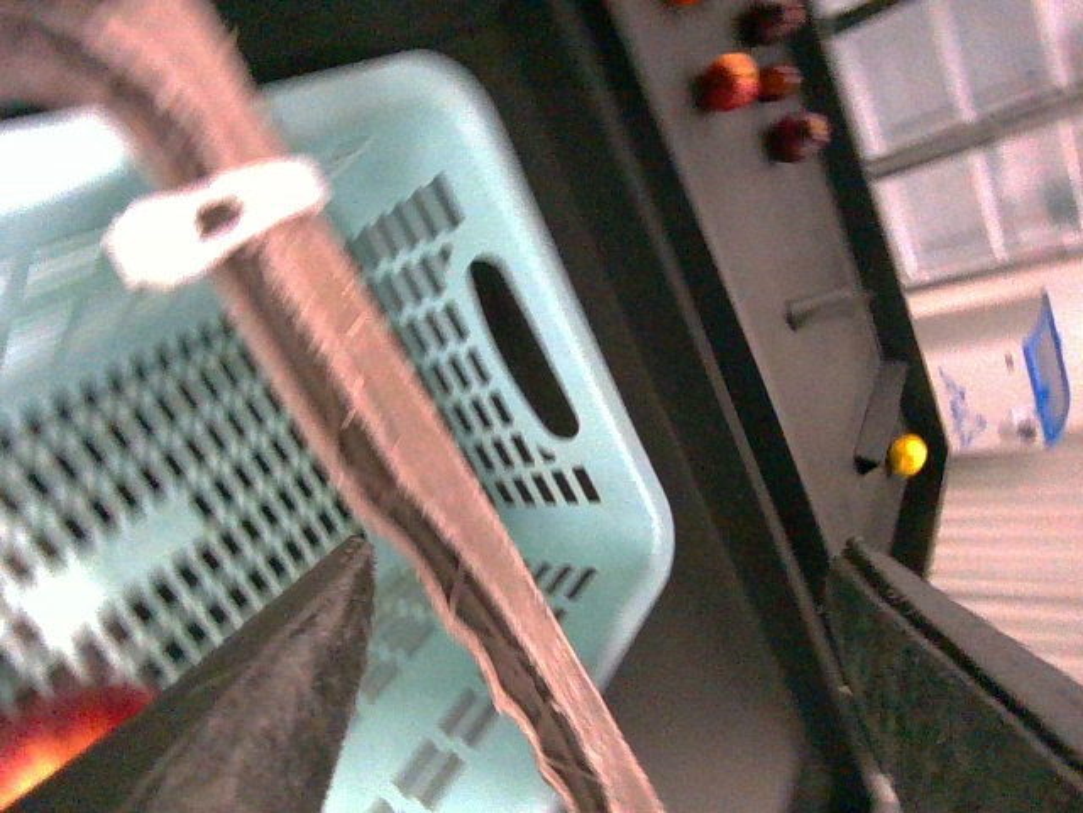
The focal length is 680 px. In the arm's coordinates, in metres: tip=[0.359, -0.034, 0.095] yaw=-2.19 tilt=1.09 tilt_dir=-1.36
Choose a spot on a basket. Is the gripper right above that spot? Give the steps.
Basket: at (559, 493)
Going straight down, the gripper lands at: (493, 554)
Error right in the picture ≈ 0.247 m
Error up in the picture ≈ 0.032 m
Picture right, in the arm's axes = (cos(yaw), sin(yaw)) = (cos(-2.19), sin(-2.19)) = (-0.580, -0.814)
Picture up, in the arm's axes = (-sin(yaw), cos(yaw)) = (0.814, -0.580)
Move = error right * picture right + error up * picture up = 0.247 * (-0.580, -0.814) + 0.032 * (0.814, -0.580) = (-0.117, -0.220) m
Goal = tip + move = (0.359, -0.034) + (-0.117, -0.220) = (0.242, -0.254) m
Length of the move = sqrt((-0.117)^2 + (-0.220)^2) = 0.249 m
Lined up (within 0.02 m)? 0.249 >= 0.02, so no
